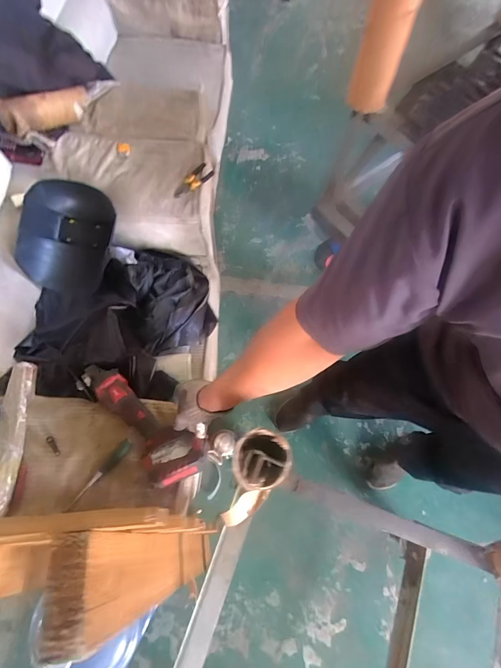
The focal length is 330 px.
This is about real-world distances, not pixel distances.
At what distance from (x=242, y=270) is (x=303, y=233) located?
374 millimetres

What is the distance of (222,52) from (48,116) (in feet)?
2.832

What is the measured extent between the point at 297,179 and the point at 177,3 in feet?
2.766

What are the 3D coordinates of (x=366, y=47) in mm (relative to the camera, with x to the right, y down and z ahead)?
(232, -573, 664)

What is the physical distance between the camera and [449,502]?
3.940 ft

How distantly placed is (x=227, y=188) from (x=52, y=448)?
4.636ft

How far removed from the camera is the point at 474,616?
3.485 feet

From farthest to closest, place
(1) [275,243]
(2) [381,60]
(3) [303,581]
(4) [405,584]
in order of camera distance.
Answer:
(1) [275,243] → (3) [303,581] → (4) [405,584] → (2) [381,60]

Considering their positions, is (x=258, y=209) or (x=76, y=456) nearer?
(x=76, y=456)

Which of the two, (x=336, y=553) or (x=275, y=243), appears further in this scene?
(x=275, y=243)

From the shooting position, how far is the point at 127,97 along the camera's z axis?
3.671ft

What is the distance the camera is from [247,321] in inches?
58.59

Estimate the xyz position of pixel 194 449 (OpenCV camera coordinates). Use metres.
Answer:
(-0.118, 0.246, 0.707)

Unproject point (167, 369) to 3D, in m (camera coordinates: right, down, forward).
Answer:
(-0.231, 0.097, 0.918)

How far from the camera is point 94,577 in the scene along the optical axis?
1.089 feet

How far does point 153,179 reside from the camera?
1038mm

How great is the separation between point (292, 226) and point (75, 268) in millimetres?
1067

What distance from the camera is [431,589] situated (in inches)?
43.09

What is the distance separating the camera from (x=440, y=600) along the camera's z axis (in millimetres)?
1082

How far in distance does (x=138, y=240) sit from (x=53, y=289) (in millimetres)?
302

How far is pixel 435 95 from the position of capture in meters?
0.770

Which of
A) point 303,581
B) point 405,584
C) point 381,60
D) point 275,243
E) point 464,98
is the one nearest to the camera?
point 381,60

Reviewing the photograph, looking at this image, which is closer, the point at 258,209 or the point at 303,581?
the point at 303,581
